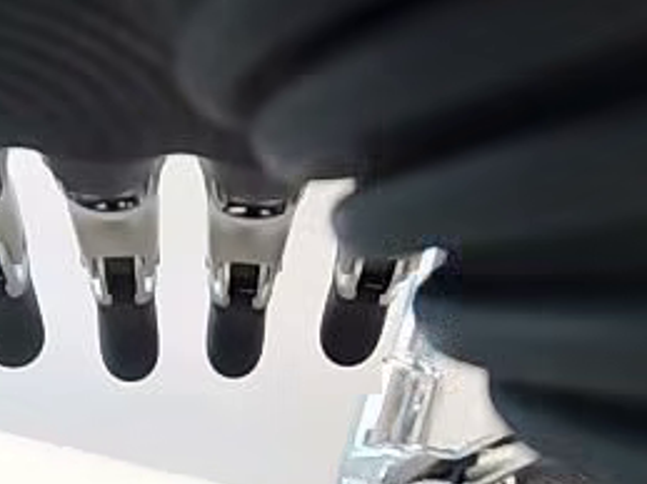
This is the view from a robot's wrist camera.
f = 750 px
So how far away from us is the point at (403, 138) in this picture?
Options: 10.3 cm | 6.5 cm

6.5 cm

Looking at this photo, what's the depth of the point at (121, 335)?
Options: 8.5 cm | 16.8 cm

16.8 cm

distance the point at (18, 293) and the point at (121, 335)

2.5 cm

